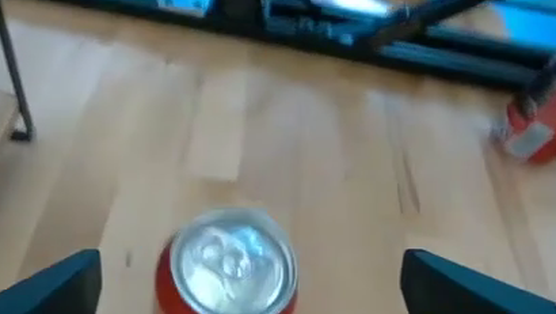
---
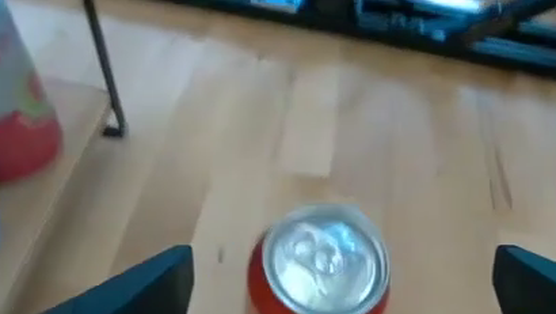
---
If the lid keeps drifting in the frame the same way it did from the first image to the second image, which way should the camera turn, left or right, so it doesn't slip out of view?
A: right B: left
A
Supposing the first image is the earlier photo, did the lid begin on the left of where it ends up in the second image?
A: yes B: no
A
